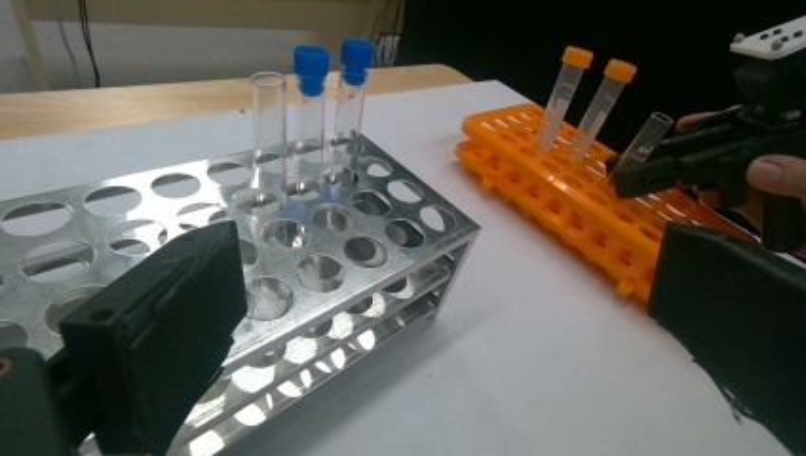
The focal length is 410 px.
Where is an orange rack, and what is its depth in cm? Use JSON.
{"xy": [609, 227], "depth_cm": 30.0}
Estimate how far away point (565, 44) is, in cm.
114.5
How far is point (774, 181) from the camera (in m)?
0.26
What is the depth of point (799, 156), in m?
0.26
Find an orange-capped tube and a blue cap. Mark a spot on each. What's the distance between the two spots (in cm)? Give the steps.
Orange-capped tube: pixel (578, 57), depth ≈ 31.4 cm
Blue cap: pixel (312, 56), depth ≈ 18.3 cm
Gap across the image ≈ 18.3 cm
Depth gap = 31.4 − 18.3 = 13.1 cm
Distance = √(gap across the image² + depth gap²) = √(18.3² + 13.1²) = 22.5 cm
